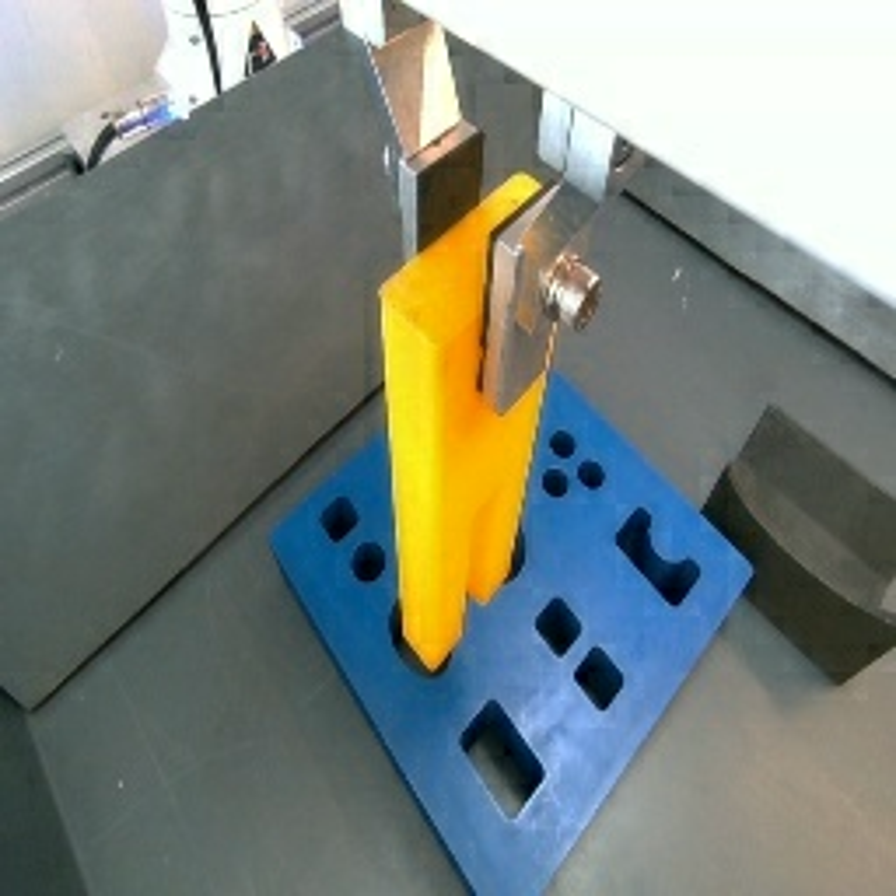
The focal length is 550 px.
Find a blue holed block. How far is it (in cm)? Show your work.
Pixel: (551, 687)
Edges: (381, 734), (657, 476)
Span in the image = sqrt((657 - 381)^2 + (734 - 476)^2) = 378 px
Real span ≈ 22.6 cm
Depth = focal length * real span / span in the image = 550 * 22.6 / 378 = 32.9 cm
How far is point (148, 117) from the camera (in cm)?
58.9
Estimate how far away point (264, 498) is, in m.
0.439
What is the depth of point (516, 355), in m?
0.129
